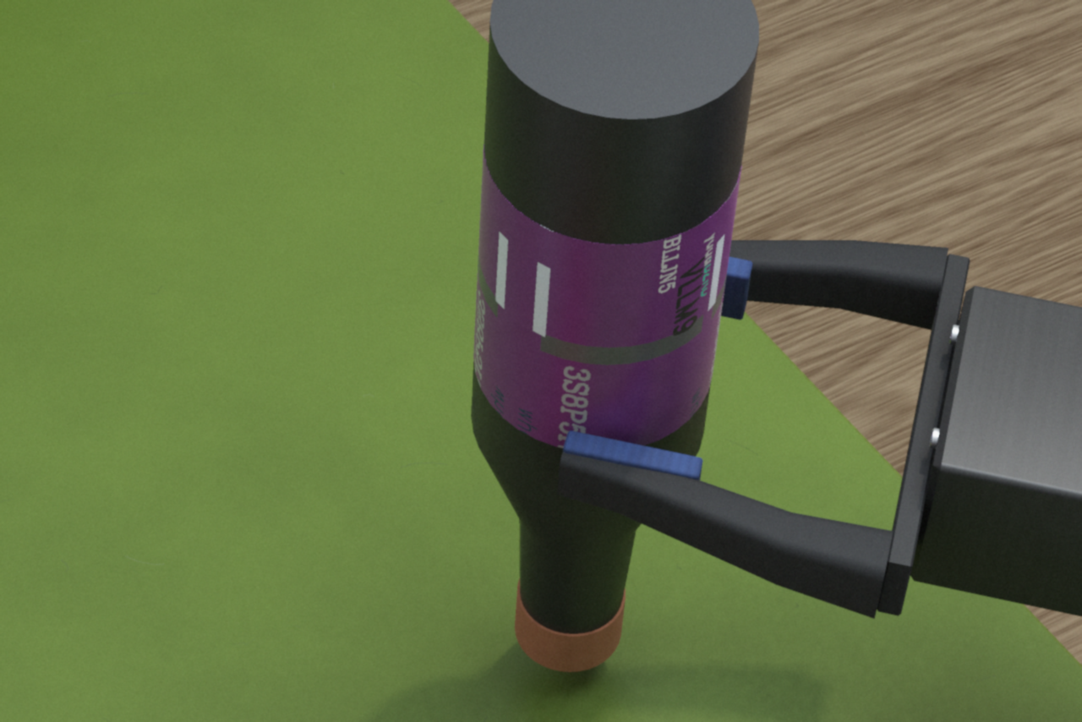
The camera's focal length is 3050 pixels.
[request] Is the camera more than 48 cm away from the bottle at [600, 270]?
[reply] yes
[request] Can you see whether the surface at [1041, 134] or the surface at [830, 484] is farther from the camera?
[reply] Between the surface at [1041, 134] and the surface at [830, 484], the object deeper in the scene is the surface at [1041, 134].
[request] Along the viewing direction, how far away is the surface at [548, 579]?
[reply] The depth at the surface at [548, 579] is 81.2 cm.
